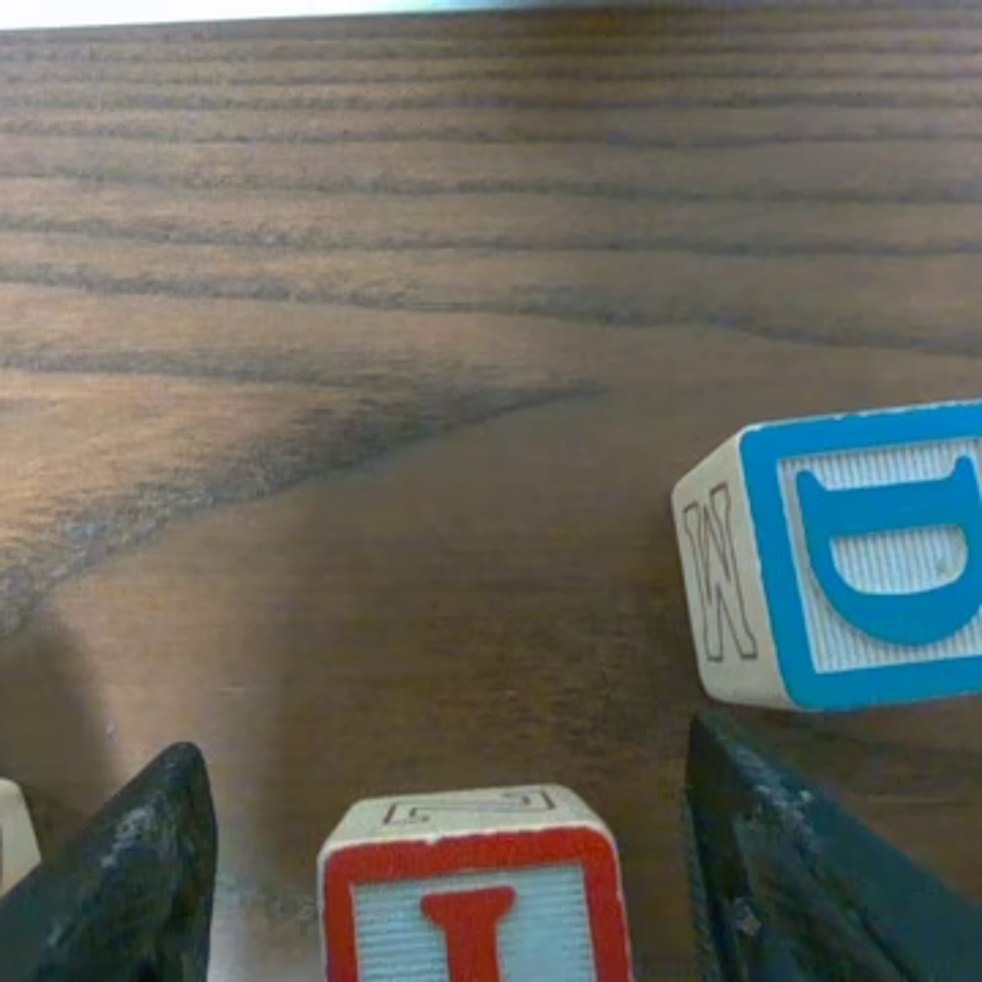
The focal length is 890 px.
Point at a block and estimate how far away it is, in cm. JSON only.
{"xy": [857, 519], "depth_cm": 9.2}
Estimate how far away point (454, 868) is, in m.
0.086
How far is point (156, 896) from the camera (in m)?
0.080
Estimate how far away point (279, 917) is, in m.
0.115
